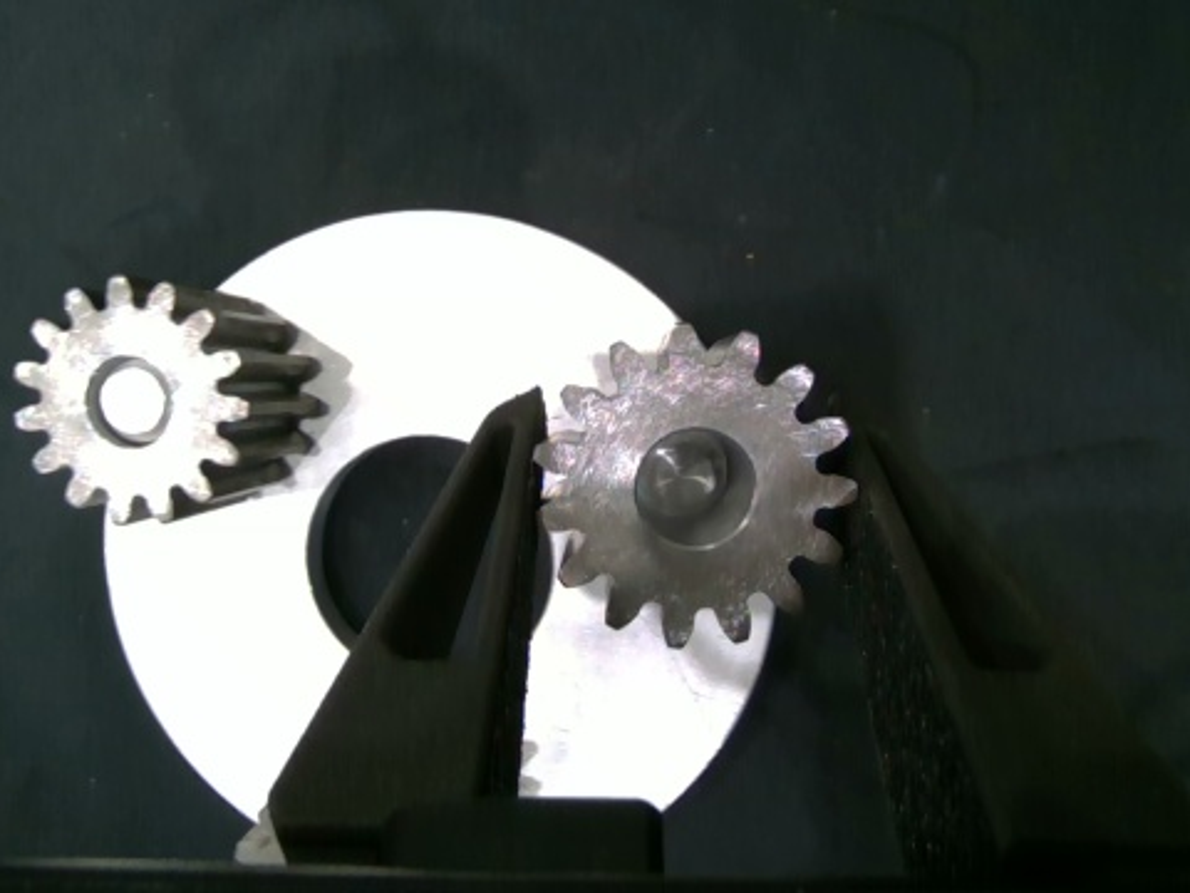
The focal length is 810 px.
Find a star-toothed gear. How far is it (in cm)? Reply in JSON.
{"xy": [690, 494], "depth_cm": 10.6}
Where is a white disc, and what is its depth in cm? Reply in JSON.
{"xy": [474, 311], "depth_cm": 15.7}
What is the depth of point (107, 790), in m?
0.179
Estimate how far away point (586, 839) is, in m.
0.062
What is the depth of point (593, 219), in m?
0.161
